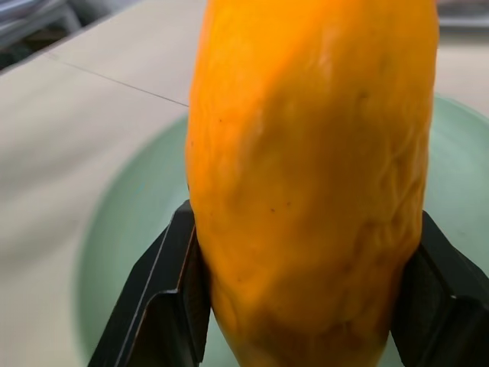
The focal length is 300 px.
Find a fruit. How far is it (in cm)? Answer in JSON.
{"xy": [309, 184], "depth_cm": 5.2}
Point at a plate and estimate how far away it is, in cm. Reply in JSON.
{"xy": [115, 253], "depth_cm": 14.4}
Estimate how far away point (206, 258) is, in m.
0.065
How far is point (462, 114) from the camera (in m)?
0.149
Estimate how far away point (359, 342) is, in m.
0.061
